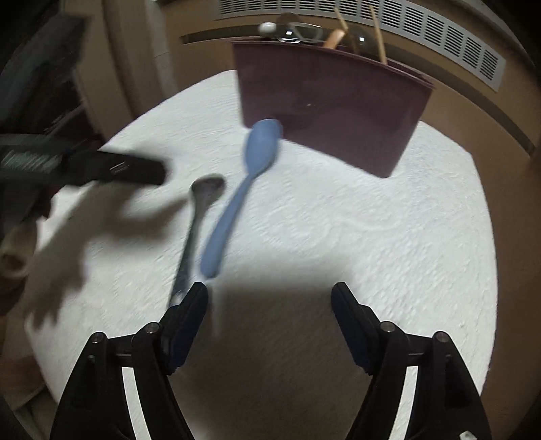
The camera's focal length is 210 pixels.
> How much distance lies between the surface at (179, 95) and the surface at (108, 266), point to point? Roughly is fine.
~13 inches
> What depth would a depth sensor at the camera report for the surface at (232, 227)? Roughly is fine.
~6 inches
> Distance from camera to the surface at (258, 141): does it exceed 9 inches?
no
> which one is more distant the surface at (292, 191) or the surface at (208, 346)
the surface at (292, 191)
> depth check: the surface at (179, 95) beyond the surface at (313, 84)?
yes
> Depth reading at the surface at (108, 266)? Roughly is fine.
~5 inches
